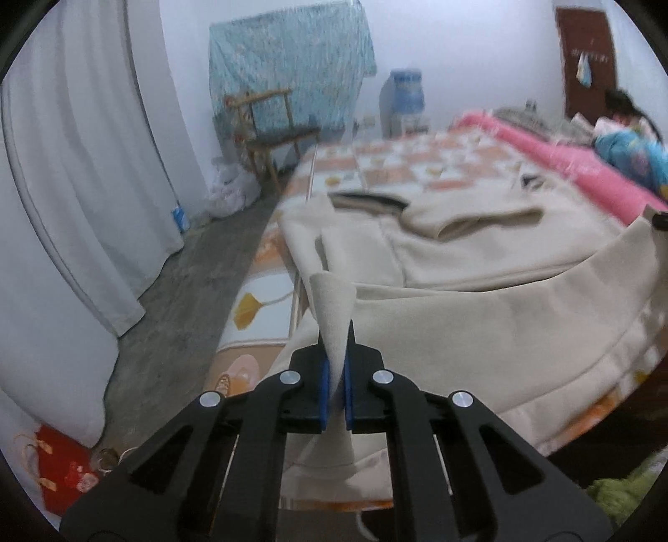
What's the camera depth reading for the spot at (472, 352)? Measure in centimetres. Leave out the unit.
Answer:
15.6
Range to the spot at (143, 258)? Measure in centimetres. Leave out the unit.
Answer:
106.4
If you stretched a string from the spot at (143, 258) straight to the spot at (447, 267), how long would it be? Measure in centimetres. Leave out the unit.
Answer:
138.6
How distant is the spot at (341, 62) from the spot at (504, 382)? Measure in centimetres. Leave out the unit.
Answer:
220.6
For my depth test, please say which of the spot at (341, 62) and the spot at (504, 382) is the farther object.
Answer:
spot at (341, 62)
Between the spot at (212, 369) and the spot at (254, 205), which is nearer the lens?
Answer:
spot at (212, 369)
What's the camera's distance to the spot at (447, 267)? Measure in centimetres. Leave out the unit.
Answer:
23.4
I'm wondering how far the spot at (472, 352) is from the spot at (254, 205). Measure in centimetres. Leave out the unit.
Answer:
168.0
